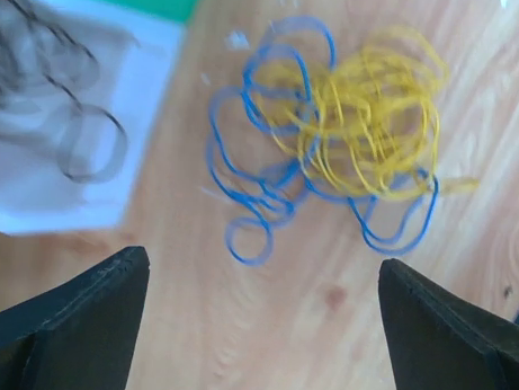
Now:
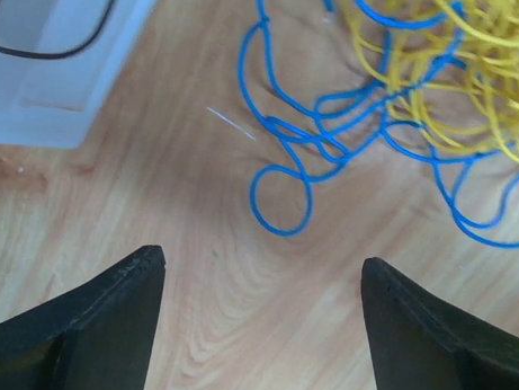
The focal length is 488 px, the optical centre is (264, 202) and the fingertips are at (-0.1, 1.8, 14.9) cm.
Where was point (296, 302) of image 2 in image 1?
[284, 313]
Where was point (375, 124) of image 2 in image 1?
[304, 182]
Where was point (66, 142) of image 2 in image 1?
[111, 222]
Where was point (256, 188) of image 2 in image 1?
[230, 235]
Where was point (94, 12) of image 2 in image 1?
[109, 153]
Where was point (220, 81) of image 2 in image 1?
[201, 170]
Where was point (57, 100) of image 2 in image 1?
[101, 198]
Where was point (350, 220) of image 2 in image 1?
[307, 249]
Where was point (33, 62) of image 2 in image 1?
[85, 181]
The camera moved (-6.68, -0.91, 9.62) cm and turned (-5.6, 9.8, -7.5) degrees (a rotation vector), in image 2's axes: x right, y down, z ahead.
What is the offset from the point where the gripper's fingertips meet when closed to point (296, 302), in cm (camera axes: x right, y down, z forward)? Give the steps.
Match in image 1: (284, 313)
Lens distortion: small
Without the rotation = (284, 313) rotated by (5.6, -9.8, 7.5) degrees = (189, 261)
Shift in x = 189 - 296 = -107 px
Pixels from centre = 189 - 264 = -75 px
Depth = (focal length · move right - pixels from centre · move ahead) / shift = (488 · (-6.68) - (-75) · 9.62) / (-107) = (-3259.84 - (-721.5)) / (-107) = -2538.34 / (-107) = 23.7 cm
Right of the camera = (x - centre x) · depth / focal length = (296 - 264) · 23.7 / 488 = 1.6 cm
Down from the camera = (y - centre y) · depth / focal length = (302 - 202) · 23.7 / 488 = 4.9 cm
Offset = (right, down, depth) - fingertips = (1.6, 4.9, 23.7) - (-0.1, 1.8, 14.9) = (1.7, 3.1, 8.8) cm
Is that point where the fingertips would close? no
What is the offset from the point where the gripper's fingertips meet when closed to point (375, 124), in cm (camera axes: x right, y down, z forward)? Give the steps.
Match in image 1: (304, 182)
Lens distortion: small
Without the rotation = (304, 182) rotated by (5.6, -9.8, 7.5) degrees = (226, 134)
Shift in x = 226 - 375 = -149 px
Pixels from centre = 226 - 264 = -38 px
Depth = (focal length · move right - pixels from centre · move ahead) / shift = (488 · (-6.68) - (-38) · 9.62) / (-149) = (-3259.84 - (-365.56)) / (-149) = -2894.28 / (-149) = 19.4 cm
Right of the camera = (x - centre x) · depth / focal length = (375 - 264) · 19.4 / 488 = 4.4 cm
Down from the camera = (y - centre y) · depth / focal length = (124 - 202) · 19.4 / 488 = -3.1 cm
Offset = (right, down, depth) - fingertips = (4.4, -3.1, 19.4) - (-0.1, 1.8, 14.9) = (4.5, -4.9, 4.5) cm
Is that point where the fingertips would close? no
